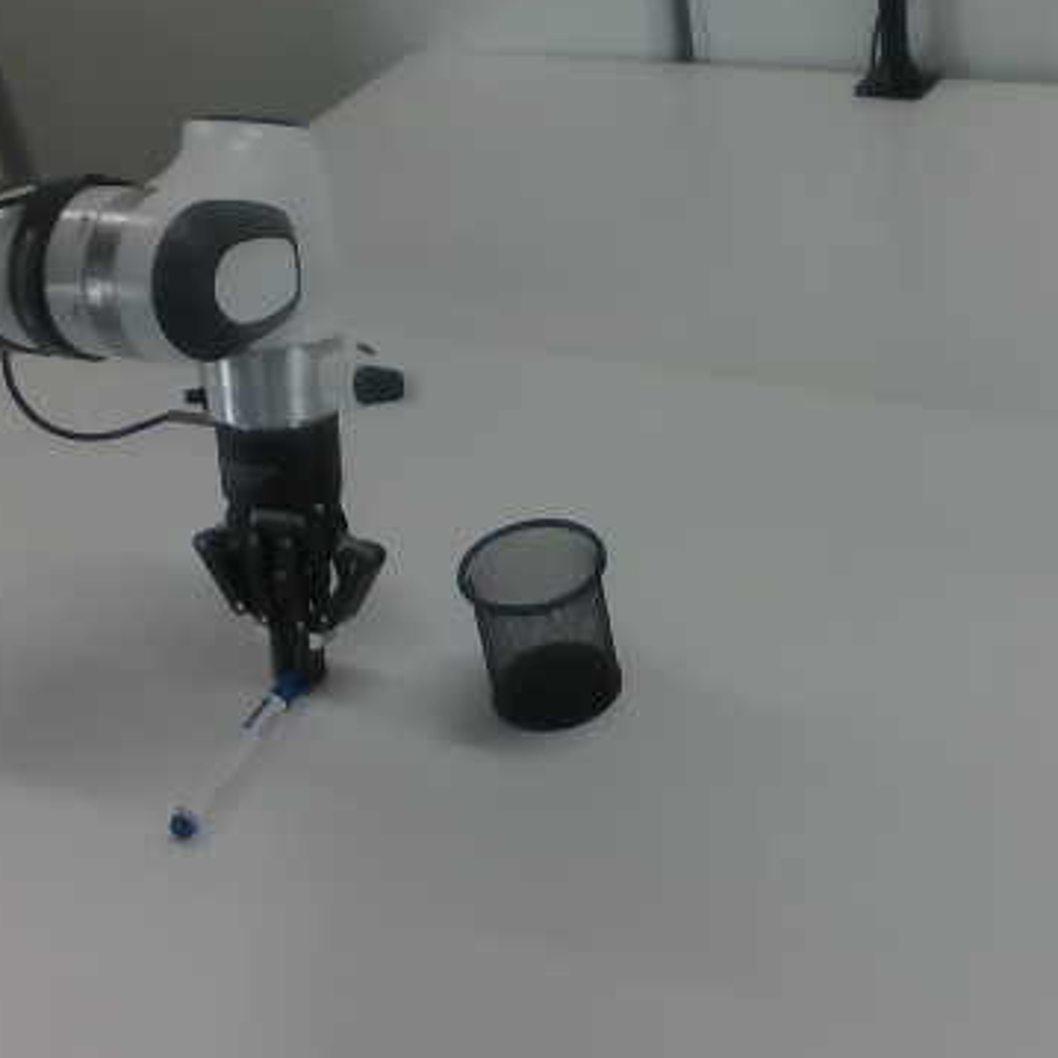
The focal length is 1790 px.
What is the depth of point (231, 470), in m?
1.088
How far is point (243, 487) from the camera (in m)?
1.086
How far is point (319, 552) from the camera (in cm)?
110.9
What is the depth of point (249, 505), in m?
1.088
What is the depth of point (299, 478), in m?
1.085
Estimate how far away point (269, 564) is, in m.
1.129
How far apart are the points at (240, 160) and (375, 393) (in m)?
0.166
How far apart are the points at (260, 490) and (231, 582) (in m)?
0.093
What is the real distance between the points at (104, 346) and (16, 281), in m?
0.059
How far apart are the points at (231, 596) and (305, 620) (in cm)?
5.7
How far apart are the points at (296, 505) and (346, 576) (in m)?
0.054
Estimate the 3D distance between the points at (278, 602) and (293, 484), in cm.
10.8
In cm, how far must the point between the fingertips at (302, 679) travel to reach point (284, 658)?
1.9
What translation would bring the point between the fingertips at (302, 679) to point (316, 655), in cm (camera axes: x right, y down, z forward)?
1.3, -1.8, -2.0
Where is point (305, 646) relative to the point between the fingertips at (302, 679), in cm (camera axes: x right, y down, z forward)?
0.6, -2.3, -2.3
